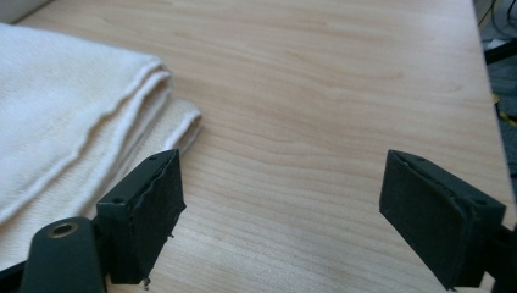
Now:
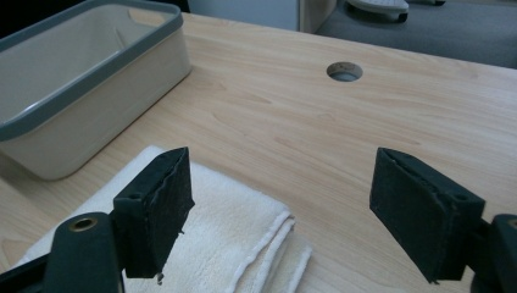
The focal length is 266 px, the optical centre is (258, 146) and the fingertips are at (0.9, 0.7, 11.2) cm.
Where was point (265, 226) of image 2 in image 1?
[131, 75]
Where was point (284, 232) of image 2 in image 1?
[153, 81]
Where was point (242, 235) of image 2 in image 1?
[101, 89]
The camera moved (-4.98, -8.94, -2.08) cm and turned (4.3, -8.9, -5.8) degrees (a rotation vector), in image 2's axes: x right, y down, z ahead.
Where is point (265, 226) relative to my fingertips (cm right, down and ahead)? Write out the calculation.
Match in image 1: (131, 75)
Lens distortion: small
Without the rotation = (131, 75) rotated by (-4.3, 8.9, 5.8) degrees = (186, 90)
Shift in y = 90 - 226 = -136 px
Pixels from centre = 90 - 146 = -56 px
Depth = (focal length · move down - pixels from centre · move ahead) / shift = (266 · (-8.94) - (-56) · (-2.08)) / (-136) = (-2378.04 - 116.48) / (-136) = -2494.52 / (-136) = 18.3 cm
Right of the camera = (x - centre x) · depth / focal length = (265 - 258) · 18.3 / 266 = 0.5 cm
Down from the camera = (y - centre y) · depth / focal length = (226 - 146) · 18.3 / 266 = 5.5 cm
Offset = (right, down, depth) - fingertips = (0.5, 5.5, 18.3) - (0.9, 0.7, 11.2) = (-0.4, 4.8, 7.1) cm
If I closed now, would that point be between the fingertips? no
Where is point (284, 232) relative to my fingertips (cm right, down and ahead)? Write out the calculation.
Match in image 1: (153, 81)
Lens distortion: small
Without the rotation = (153, 81) rotated by (-4.3, 8.9, 5.8) degrees = (205, 97)
Shift in y = 97 - 232 = -135 px
Pixels from centre = 97 - 146 = -49 px
Depth = (focal length · move down - pixels from centre · move ahead) / shift = (266 · (-8.94) - (-49) · (-2.08)) / (-135) = (-2378.04 - 101.92) / (-135) = -2479.96 / (-135) = 18.4 cm
Right of the camera = (x - centre x) · depth / focal length = (284 - 258) · 18.4 / 266 = 1.8 cm
Down from the camera = (y - centre y) · depth / focal length = (232 - 146) · 18.4 / 266 = 5.9 cm
Offset = (right, down, depth) - fingertips = (1.8, 5.9, 18.4) - (0.9, 0.7, 11.2) = (0.9, 5.2, 7.2) cm
If I closed now, would that point be between the fingertips? no
